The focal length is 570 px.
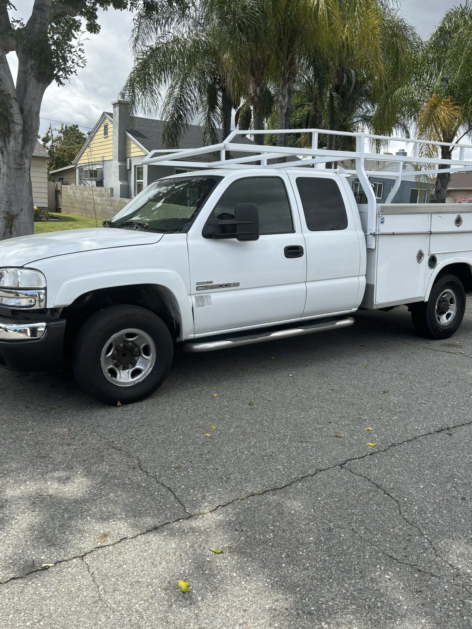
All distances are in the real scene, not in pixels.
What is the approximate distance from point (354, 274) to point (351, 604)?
4.11m

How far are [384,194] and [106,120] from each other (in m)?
16.6

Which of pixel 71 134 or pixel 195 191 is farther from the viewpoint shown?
pixel 71 134

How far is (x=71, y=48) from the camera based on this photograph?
8347 millimetres

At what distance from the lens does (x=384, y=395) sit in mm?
5238

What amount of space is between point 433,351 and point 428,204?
68.7 inches

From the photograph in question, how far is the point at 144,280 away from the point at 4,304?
43.5 inches

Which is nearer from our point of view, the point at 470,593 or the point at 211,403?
the point at 470,593

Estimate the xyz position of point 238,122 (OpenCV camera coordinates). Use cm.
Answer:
(7, -655, 1923)

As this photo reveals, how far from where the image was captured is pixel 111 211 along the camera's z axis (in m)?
23.8

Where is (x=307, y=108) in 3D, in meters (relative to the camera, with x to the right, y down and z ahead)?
(3.46, -10.00, 27.46)

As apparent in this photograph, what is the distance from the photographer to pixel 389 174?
8.18m

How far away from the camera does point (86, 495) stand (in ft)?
11.2

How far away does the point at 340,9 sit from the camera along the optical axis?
1287 centimetres

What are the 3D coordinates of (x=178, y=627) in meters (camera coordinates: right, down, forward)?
(-0.25, 1.33, 2.41)

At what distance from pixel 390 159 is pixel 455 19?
12.8 meters

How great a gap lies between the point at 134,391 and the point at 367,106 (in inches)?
797

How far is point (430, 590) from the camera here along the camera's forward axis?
8.77ft

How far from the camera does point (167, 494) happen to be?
3446 millimetres

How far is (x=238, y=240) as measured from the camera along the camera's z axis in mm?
5166

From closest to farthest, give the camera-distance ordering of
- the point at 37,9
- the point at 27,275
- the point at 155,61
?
1. the point at 27,275
2. the point at 37,9
3. the point at 155,61

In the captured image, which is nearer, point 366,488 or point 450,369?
point 366,488

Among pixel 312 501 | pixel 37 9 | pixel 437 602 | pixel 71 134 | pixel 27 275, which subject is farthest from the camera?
pixel 71 134
